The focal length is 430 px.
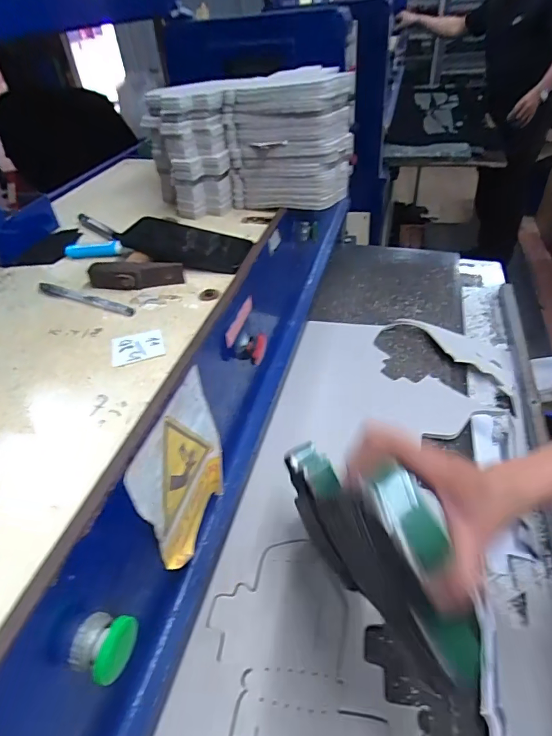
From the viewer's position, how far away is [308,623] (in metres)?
0.497

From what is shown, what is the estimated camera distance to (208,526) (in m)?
0.470

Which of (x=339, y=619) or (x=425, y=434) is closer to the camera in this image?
(x=339, y=619)

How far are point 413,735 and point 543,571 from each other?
0.879ft

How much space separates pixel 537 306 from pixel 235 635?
250.6 cm

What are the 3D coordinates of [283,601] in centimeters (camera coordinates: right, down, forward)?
(0.9, 28.2, 51.5)

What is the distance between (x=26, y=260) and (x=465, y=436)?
2.286ft

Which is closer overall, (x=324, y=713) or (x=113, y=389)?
(x=113, y=389)

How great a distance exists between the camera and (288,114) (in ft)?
1.817

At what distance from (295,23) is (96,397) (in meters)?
0.951

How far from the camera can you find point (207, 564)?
449mm

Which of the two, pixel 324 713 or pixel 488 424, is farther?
pixel 488 424

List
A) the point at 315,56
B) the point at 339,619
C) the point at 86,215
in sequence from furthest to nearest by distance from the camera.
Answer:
the point at 315,56 → the point at 86,215 → the point at 339,619

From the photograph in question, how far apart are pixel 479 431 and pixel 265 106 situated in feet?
1.909

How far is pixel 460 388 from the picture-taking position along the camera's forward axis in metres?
0.778

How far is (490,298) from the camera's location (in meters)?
1.006

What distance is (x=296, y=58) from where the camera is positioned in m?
1.037

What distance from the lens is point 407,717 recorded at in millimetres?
424

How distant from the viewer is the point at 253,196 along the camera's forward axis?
0.643m

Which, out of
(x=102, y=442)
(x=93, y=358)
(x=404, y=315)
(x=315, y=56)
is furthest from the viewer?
(x=315, y=56)

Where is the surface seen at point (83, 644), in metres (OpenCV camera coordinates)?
(-0.126, 0.180, 0.277)

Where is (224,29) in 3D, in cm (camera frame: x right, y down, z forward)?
(-10.4, -68.3, 86.0)

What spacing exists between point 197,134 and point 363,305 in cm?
53.0
